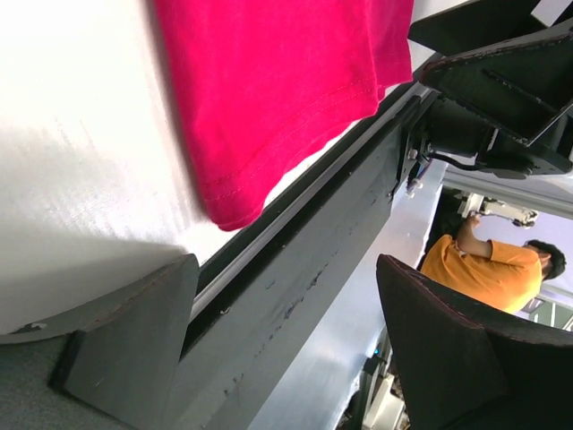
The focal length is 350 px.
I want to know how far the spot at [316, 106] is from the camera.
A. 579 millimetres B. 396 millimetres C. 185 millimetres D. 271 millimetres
C.
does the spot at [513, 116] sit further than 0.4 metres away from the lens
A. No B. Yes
A.
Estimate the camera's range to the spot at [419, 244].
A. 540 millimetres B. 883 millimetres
B.
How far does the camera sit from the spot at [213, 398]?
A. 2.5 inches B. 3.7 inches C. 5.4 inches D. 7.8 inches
D.
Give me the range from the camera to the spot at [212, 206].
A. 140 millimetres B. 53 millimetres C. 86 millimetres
A.
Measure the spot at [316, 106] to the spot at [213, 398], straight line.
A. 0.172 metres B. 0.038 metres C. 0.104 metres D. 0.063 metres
A.
